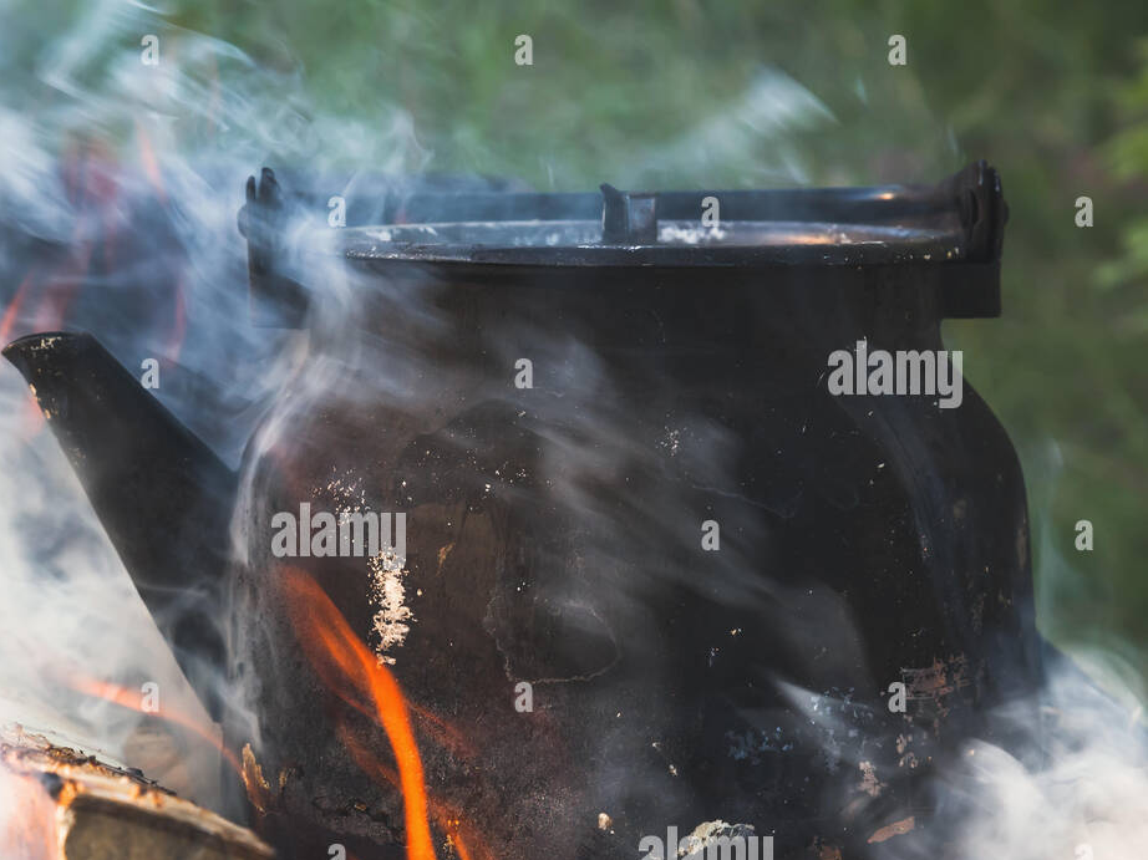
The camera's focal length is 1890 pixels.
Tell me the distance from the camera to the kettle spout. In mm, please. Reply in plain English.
Roughly 544 millimetres from the viewpoint.

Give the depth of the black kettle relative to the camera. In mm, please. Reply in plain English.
That's 468 millimetres.

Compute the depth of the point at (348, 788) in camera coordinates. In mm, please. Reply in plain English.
498 millimetres from the camera.

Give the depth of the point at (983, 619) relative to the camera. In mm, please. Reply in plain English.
That's 506 millimetres.

